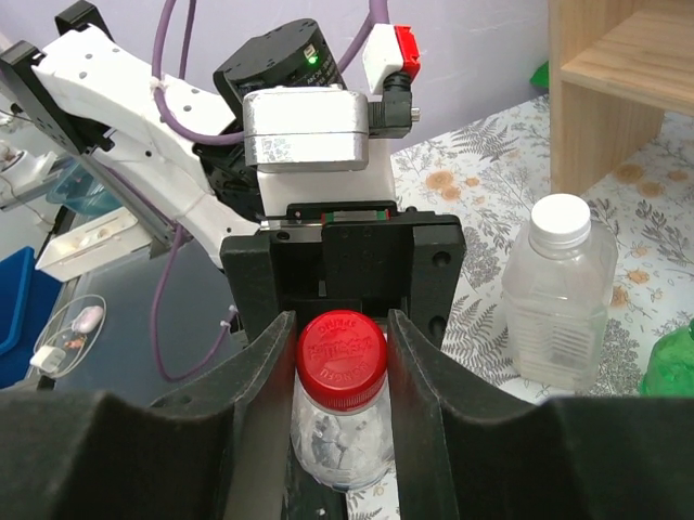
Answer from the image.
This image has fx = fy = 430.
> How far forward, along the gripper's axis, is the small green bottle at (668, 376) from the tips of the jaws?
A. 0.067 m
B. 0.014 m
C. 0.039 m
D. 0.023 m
A
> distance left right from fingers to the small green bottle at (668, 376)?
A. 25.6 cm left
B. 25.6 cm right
B
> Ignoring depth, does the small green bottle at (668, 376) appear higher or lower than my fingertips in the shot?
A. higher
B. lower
B
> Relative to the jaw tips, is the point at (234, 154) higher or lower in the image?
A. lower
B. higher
B
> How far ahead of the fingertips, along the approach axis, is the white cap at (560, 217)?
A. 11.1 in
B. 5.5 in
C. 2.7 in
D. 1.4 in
B
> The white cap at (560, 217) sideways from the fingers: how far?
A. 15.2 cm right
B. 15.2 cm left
A
